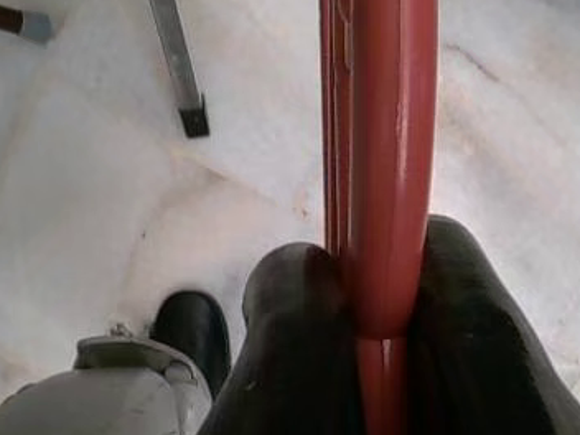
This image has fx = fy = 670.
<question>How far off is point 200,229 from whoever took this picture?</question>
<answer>25 inches.</answer>
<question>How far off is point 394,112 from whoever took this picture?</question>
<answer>3 inches.</answer>
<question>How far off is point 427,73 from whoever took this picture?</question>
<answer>3 inches.</answer>
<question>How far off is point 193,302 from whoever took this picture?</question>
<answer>24 inches.</answer>
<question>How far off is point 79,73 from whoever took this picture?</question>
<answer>25 inches.</answer>
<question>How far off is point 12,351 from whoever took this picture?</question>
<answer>24 inches.</answer>
